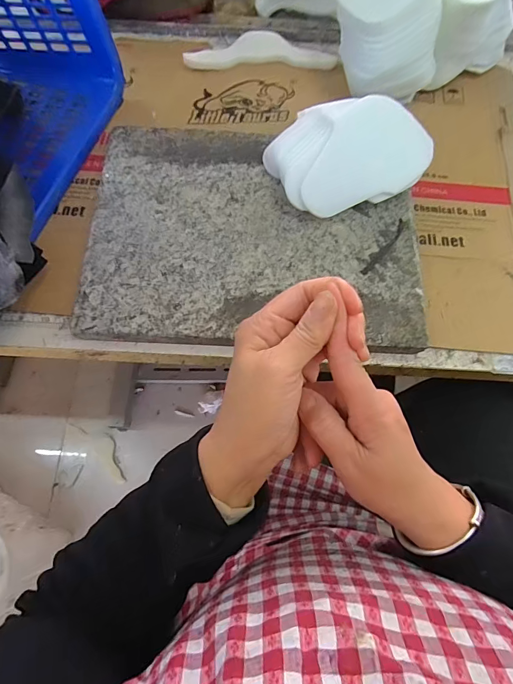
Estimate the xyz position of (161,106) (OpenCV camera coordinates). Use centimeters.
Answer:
(-14.1, -35.1, 56.6)

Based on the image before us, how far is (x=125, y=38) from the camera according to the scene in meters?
0.611

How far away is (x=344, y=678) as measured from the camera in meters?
0.168

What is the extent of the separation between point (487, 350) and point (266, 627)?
394mm

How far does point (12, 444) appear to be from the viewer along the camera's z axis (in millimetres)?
1185

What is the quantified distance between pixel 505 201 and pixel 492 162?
65 millimetres

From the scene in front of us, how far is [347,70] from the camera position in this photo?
1.791 feet

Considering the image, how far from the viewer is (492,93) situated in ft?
1.903

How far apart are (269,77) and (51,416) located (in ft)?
3.733

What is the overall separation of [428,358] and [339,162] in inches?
9.98

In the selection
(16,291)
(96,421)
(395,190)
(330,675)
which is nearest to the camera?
(330,675)

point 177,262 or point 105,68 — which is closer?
point 177,262

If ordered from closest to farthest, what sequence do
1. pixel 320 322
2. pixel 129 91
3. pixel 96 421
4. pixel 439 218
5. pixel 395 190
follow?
pixel 320 322, pixel 395 190, pixel 439 218, pixel 129 91, pixel 96 421

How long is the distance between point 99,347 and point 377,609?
0.368 m

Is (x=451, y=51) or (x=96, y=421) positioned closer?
(x=451, y=51)

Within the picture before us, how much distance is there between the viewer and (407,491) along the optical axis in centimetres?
24.1

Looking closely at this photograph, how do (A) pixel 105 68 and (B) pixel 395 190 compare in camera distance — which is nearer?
(B) pixel 395 190

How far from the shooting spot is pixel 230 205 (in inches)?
18.80

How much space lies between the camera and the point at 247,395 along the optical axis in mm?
235

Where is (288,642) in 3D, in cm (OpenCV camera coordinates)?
(1.5, 14.1, 17.8)

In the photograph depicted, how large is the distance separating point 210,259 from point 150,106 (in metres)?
0.296

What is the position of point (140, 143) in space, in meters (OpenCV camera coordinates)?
(-0.154, -0.265, 0.506)

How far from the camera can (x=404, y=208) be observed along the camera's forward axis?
478mm
